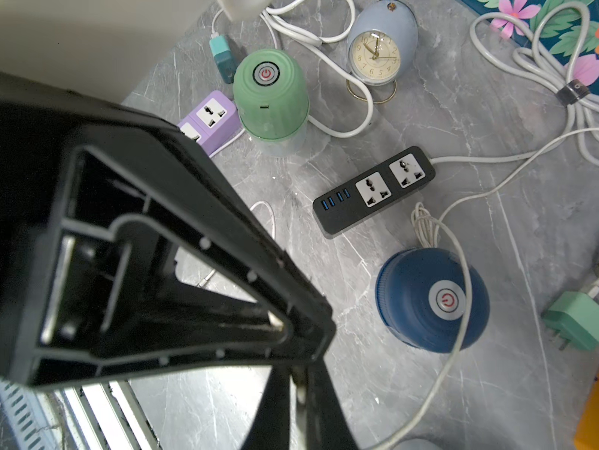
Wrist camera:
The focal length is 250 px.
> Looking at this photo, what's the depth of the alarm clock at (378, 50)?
12.3 in.
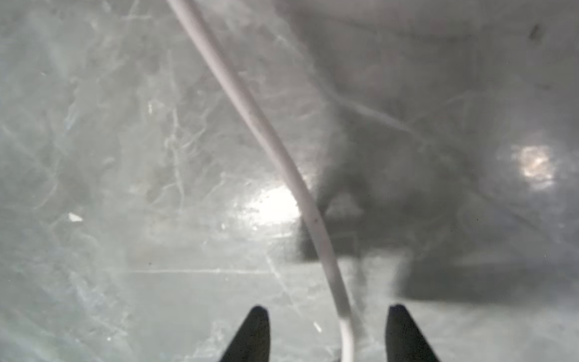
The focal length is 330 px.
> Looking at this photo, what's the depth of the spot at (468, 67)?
2.8 in.
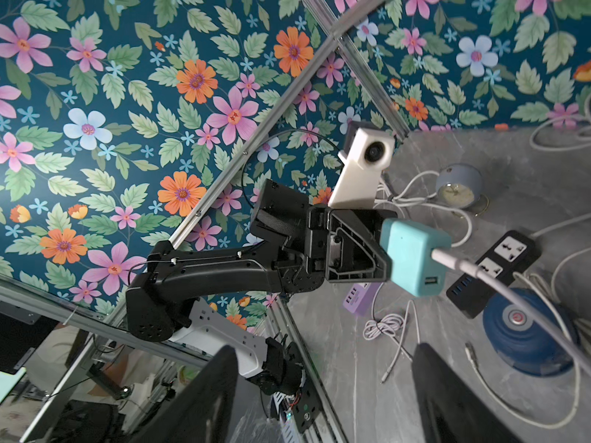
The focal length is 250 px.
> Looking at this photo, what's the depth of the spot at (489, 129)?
23.2 in.
